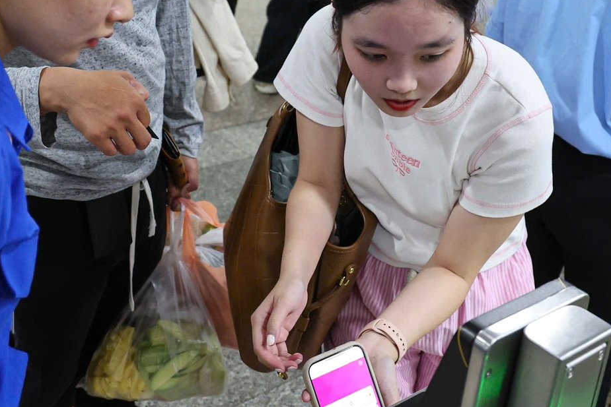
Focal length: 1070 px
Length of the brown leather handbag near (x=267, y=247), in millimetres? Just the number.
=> 495
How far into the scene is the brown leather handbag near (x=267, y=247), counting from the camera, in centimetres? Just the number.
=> 198
